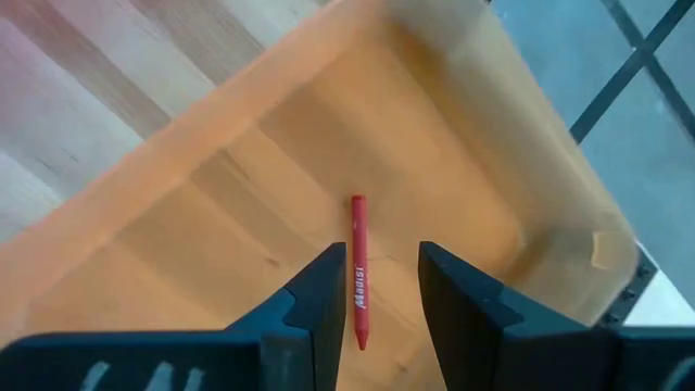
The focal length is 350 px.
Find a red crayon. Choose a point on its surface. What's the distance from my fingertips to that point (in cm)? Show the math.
Where the fingertips would meet: pixel (388, 257), depth ≈ 10.9 cm
Red crayon: pixel (358, 199), depth ≈ 19.9 cm
Ahead = object depth - fingertip depth = 19.9 - 10.9 = 9.0 cm
Right of the fingertips ≈ -0.8 cm
Down from the fingertips ≈ -1.7 cm
Total distance = √(ahead² + right² + down²) = √(9.0² + (-0.8)² + (-1.7)²) = 9.2 cm
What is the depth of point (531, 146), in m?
0.19
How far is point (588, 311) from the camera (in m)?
0.17
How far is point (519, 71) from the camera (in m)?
0.16
